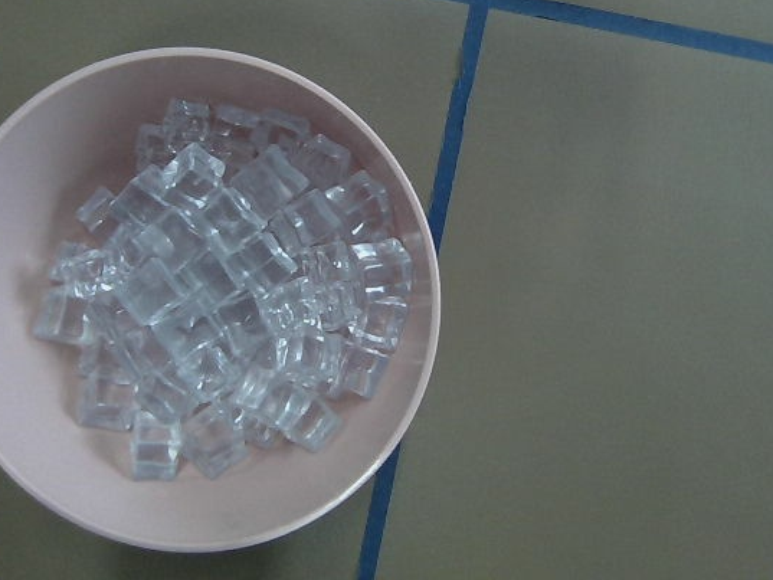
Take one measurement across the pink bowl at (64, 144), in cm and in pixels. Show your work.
Actual span: about 20.0 cm
Edges: (187, 48), (187, 550)
Span in pixels = 550 - 48 = 502 px
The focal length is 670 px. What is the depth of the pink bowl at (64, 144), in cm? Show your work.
Distance = focal length * actual span / span in pixels = 670 * 20.0 / 502 = 26.7 cm
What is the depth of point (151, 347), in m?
0.308
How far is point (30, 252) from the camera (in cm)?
31.0
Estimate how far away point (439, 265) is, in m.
0.358
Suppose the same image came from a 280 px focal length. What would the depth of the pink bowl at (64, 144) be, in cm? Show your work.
Distance = focal length * actual span / span in pixels = 280 * 20.0 / 502 = 11.2 cm
